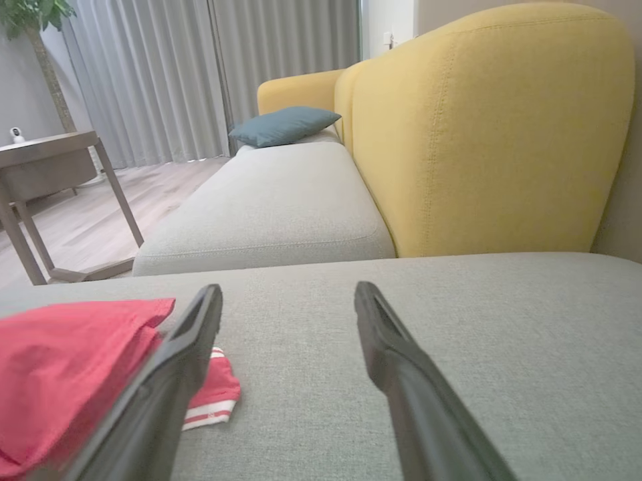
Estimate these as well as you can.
> Estimate depth: the spot at pixel column 292, row 78. Use meters.
2.833 m
> Point to the wooden side table, then give the depth in meters.
column 29, row 156, 0.881 m
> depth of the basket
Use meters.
This photo doesn't show any basket.
